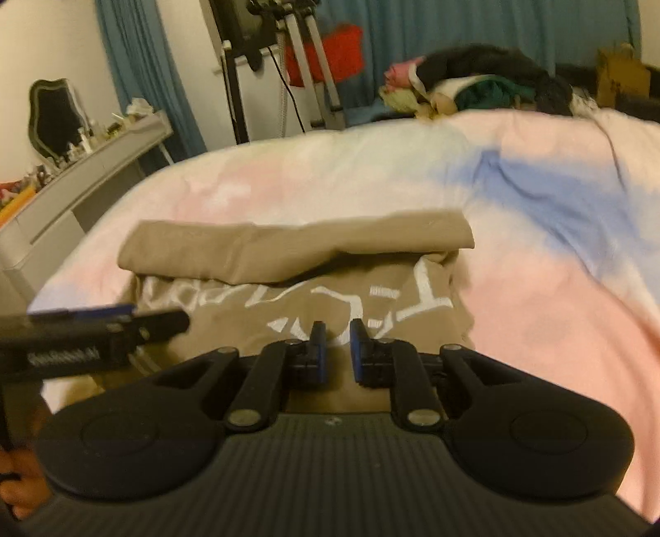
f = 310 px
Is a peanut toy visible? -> no
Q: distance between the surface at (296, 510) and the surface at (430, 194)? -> roughly 33.0 cm
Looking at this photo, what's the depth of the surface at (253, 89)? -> Looks like 142.5 cm.
